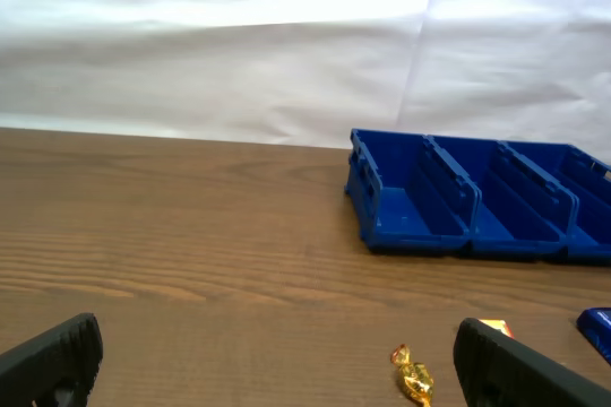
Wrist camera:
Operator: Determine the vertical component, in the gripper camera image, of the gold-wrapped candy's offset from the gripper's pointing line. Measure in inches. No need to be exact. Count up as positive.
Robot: -6
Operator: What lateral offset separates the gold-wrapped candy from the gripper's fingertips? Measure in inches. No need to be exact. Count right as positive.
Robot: +4
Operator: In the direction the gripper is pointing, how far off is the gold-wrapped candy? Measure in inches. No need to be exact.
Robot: 4
